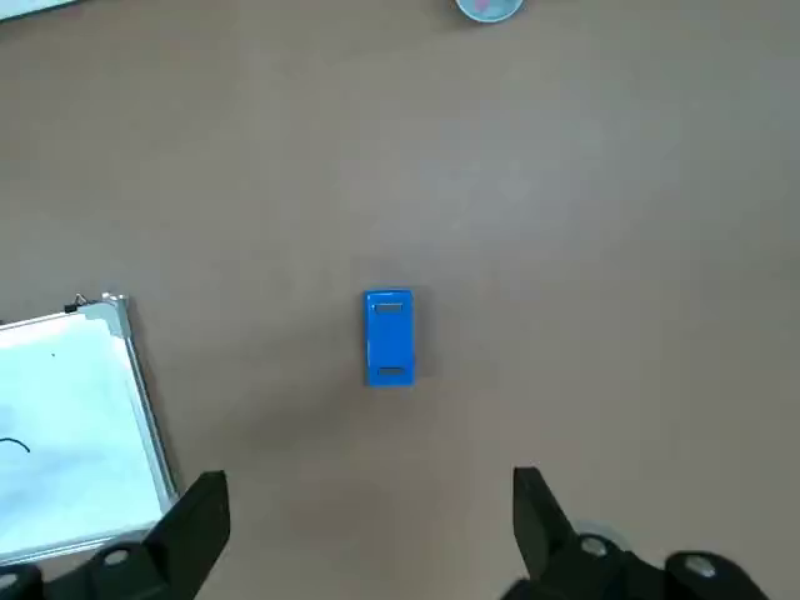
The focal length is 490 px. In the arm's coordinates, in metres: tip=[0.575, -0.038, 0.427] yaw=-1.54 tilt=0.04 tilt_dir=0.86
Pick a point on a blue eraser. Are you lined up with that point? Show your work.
Blue eraser: pixel (388, 306)
Where the gripper would land: (404, 319)
Error right in the image: about -0.018 m
Error up in the image: about 0.015 m
Image right, in the arm's axes = (cos(yaw), sin(yaw)) = (cos(-1.54), sin(-1.54)) = (0.031, -1.000)
Image up, in the arm's axes = (-sin(yaw), cos(yaw)) = (1.000, 0.031)
Move = error right * image right + error up * image up = -0.018 * (0.031, -1.000) + 0.015 * (1.000, 0.031) = (0.014, 0.018) m
Goal = tip + move = (0.575, -0.038) + (0.014, 0.018) = (0.589, -0.020) m
Length of the move = sqrt(0.014^2 + 0.018^2) = 0.023 m
Lined up (within 0.02 m)? 0.023 >= 0.02, so no
